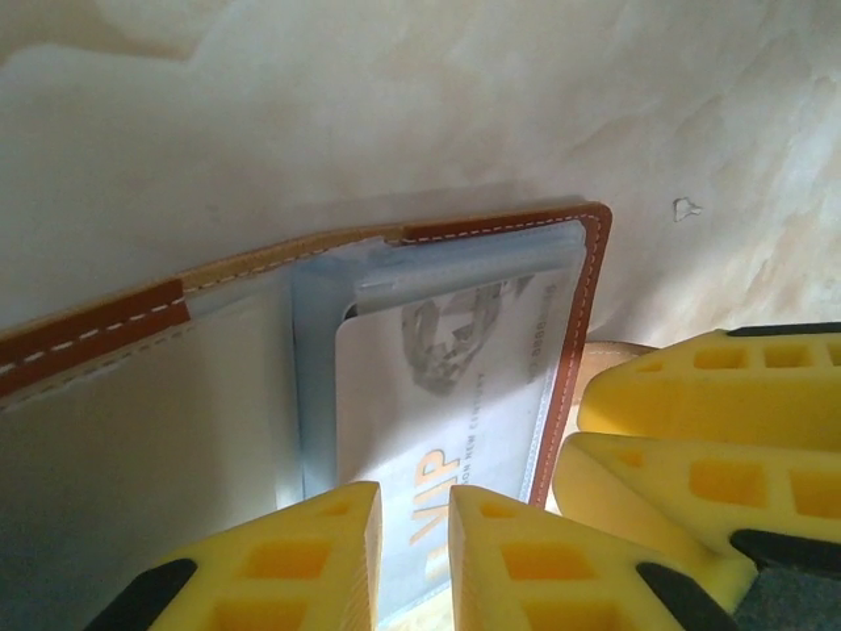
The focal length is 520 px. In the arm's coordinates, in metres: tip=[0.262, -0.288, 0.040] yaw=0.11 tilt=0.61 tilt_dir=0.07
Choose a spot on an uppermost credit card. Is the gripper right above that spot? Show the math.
Uppermost credit card: pixel (447, 395)
Going straight down, the gripper lands at: (383, 471)
Offset right in the picture ≈ 0.014 m
Offset up in the picture ≈ 0.012 m
Picture right, in the arm's axes = (cos(yaw), sin(yaw)) = (cos(0.11), sin(0.11)) = (0.994, 0.110)
Picture up, in the arm's axes = (-sin(yaw), cos(yaw)) = (-0.110, 0.994)
Move = offset right × picture right + offset up × picture up = 0.014 × (0.994, 0.110) + 0.012 × (-0.110, 0.994) = (0.013, 0.013) m
Target = tip + move = (0.262, -0.288) + (0.013, 0.013) = (0.275, -0.275) m
Length of the move = √(0.013² + 0.013²) = 0.018 m
Lined up (within 0.02 m)? 0.018 < 0.02, so yes
